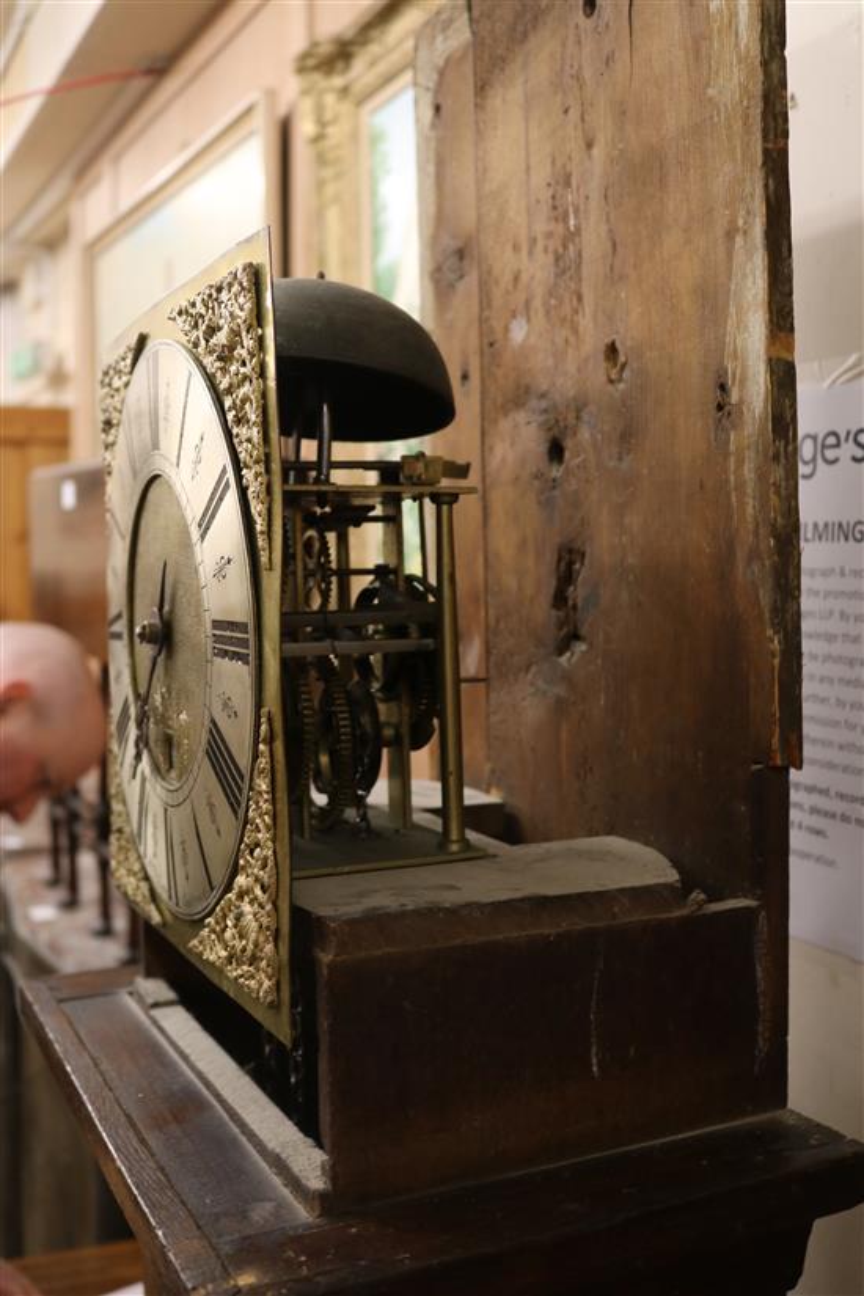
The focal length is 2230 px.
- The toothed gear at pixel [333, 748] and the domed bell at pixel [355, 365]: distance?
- 15 cm
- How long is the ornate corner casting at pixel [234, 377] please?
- 11 cm
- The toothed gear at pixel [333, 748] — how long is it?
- 7 cm
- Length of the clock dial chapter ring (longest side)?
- 24 cm
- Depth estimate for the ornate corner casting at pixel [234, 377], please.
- 84 cm
